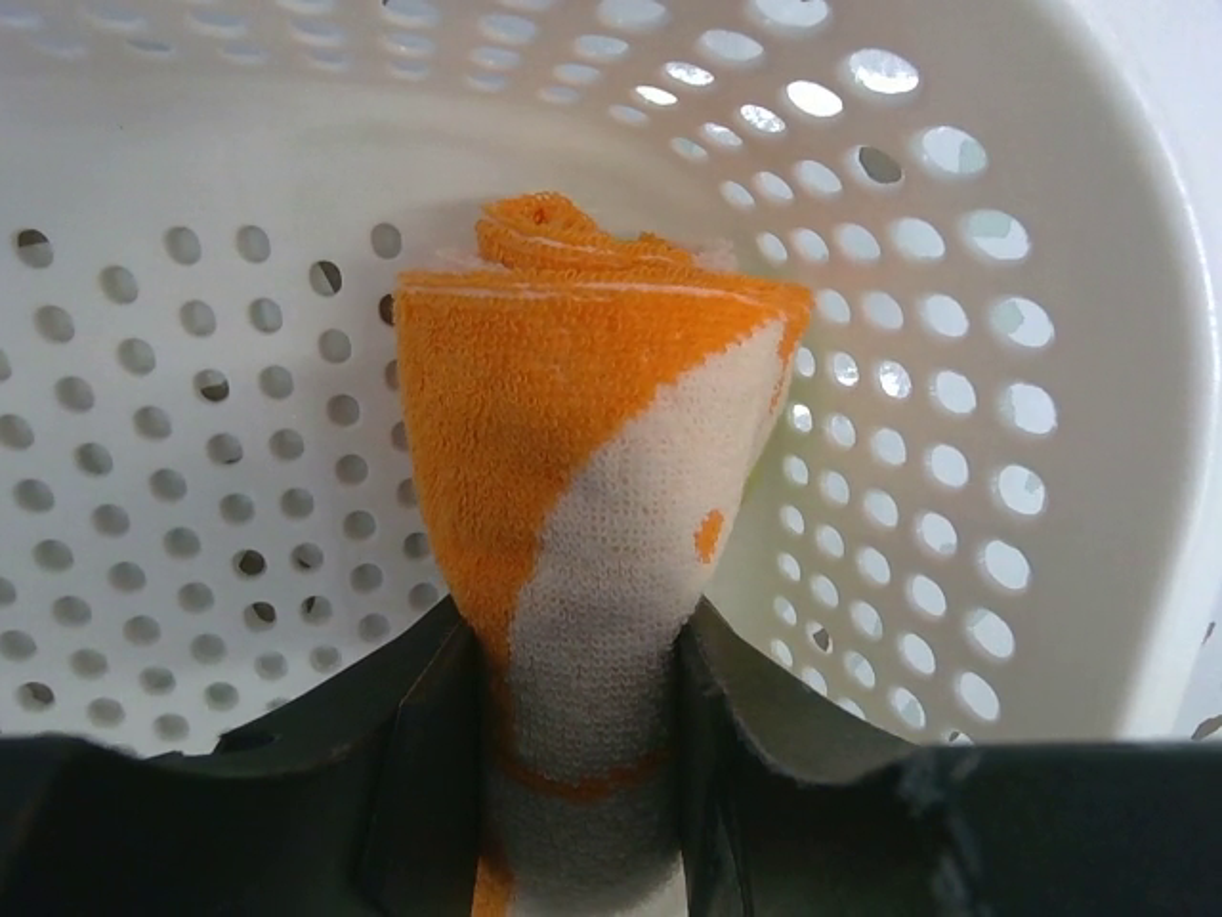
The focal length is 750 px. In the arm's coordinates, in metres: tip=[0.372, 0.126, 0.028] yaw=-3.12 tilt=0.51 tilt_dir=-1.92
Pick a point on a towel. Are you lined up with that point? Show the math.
Towel: pixel (596, 377)
Going straight down, the gripper lands at: (582, 587)
Error right in the image ≈ -0.004 m
Error up in the image ≈ 0.052 m
Image right, in the arm's axes = (cos(yaw), sin(yaw)) = (cos(-3.12), sin(-3.12)) = (-1.000, -0.022)
Image up, in the arm's axes = (-sin(yaw), cos(yaw)) = (0.022, -1.000)
Move = error right * image right + error up * image up = -0.004 * (-1.000, -0.022) + 0.052 * (0.022, -1.000) = (0.005, -0.052) m
Goal = tip + move = (0.372, 0.126) + (0.005, -0.052) = (0.377, 0.074) m
Distance to move = sqrt(0.005^2 + (-0.052)^2) = 0.052 m
Lined up (within 0.02 m)? 0.052 >= 0.02, so no
